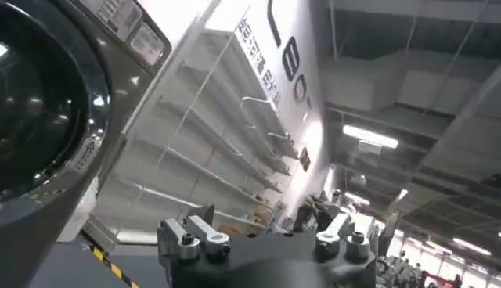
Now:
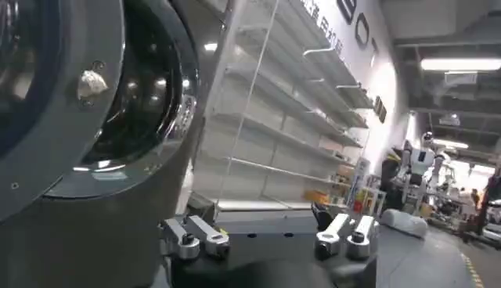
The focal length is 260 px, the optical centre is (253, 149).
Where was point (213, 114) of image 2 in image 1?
[136, 140]
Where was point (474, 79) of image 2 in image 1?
[379, 151]
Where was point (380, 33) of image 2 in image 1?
[315, 94]
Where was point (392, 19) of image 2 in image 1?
[326, 86]
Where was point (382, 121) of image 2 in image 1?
[305, 170]
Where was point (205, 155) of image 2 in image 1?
[116, 180]
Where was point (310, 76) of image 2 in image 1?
[243, 121]
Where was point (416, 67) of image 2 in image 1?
[340, 129]
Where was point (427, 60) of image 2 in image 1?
[348, 126]
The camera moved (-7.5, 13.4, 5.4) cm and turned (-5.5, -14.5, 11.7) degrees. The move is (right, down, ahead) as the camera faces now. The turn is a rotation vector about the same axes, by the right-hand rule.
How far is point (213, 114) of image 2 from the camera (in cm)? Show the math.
In image 1: (136, 140)
Lens distortion: small
Corrected for the turn = (136, 140) rotated by (5.5, 14.5, -11.7) degrees = (206, 132)
Parallax in y = 132 − 114 = 18 px
Pixels from centre = 132 − 149 = -17 px
Depth = (focal length × move down − pixels from centre × move ahead) / parallax = (260 × 13.4 − (-17) × 5.4) / 18 = (3484 − (-91.8)) / 18 = 3575.8 / 18 = 198.7 cm
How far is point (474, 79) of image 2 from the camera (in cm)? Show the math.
In image 1: (379, 151)
Lens distortion: small
Corrected for the turn = (379, 151) rotated by (5.5, 14.5, -11.7) degrees = (470, 86)
Parallax in y = 86 − 79 = 7 px, too small to triangulate
Depth ≈ 513.4 cm
